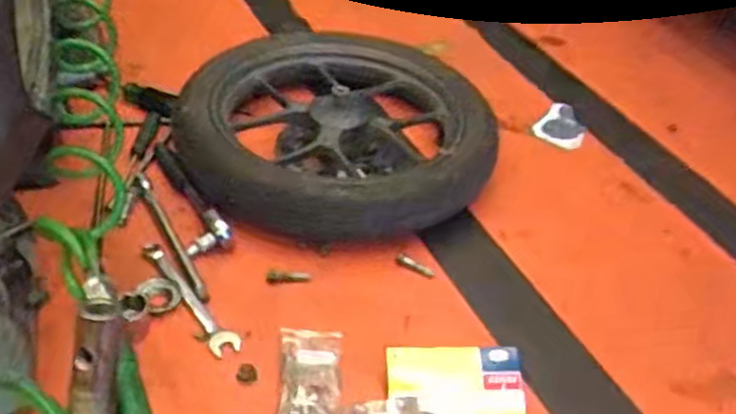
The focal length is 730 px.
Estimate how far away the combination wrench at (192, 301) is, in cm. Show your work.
Edge pixels: (145, 245), (237, 351)
Physical size across the view: about 16.8 cm
Size in the image = sqrt((237 - 145)^2 + (351 - 245)^2) = 140 px
Depth = focal length * physical size / size in the image = 730 * 16.8 / 140 = 87.6 cm
